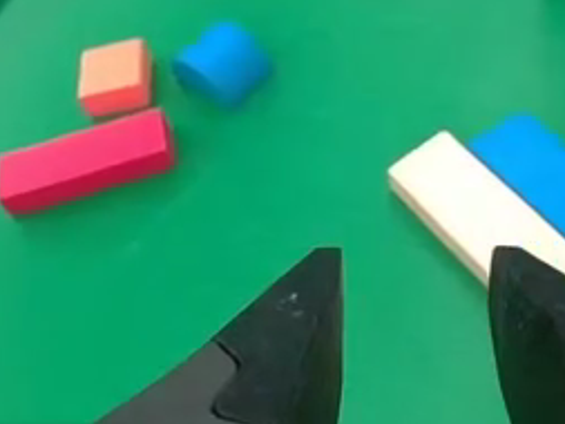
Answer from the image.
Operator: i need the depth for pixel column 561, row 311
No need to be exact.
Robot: 81 millimetres
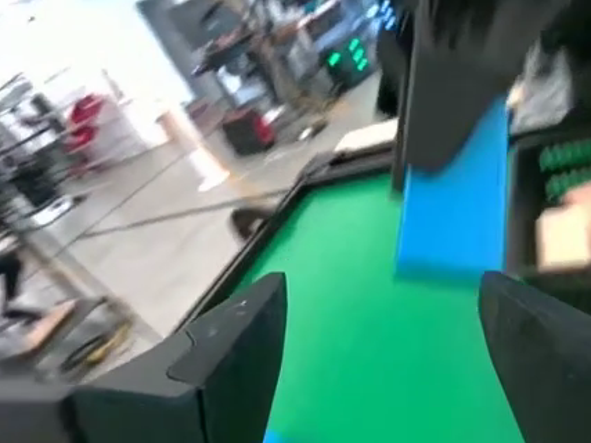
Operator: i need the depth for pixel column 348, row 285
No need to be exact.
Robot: 392 millimetres
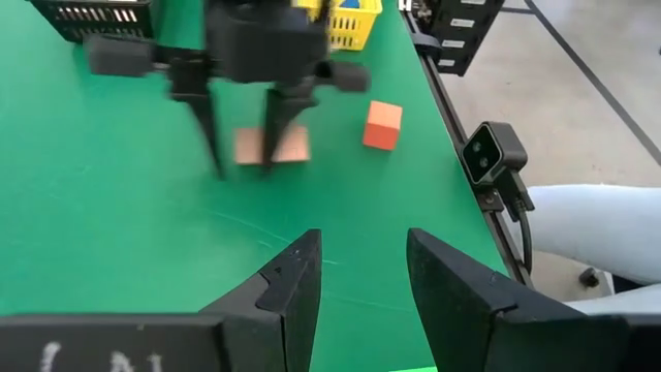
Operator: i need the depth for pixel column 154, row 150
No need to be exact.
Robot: 287 millimetres
